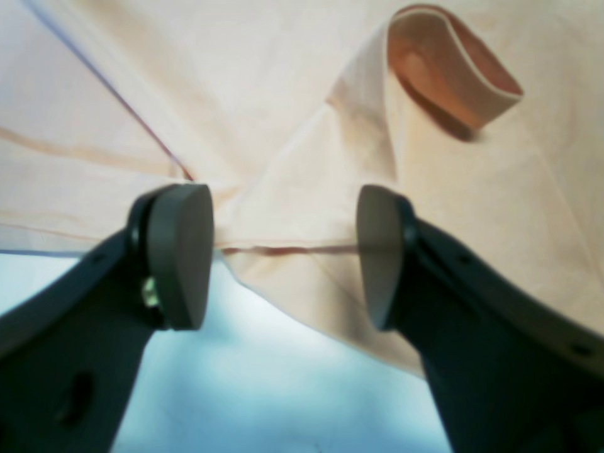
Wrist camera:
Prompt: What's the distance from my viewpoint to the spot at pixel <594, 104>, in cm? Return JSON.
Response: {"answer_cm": 19.3}

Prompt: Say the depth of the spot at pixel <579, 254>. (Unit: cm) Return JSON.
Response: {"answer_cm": 18.3}

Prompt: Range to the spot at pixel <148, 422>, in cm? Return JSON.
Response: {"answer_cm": 18.0}

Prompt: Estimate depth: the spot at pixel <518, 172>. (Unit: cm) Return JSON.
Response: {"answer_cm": 18.8}

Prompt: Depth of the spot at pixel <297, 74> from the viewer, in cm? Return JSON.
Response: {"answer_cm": 19.9}

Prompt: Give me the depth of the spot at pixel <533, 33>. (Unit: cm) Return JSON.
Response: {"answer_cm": 20.0}

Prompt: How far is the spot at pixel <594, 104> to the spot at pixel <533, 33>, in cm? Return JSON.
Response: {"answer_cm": 5.1}

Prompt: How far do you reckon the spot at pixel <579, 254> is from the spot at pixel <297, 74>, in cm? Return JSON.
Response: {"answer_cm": 17.7}

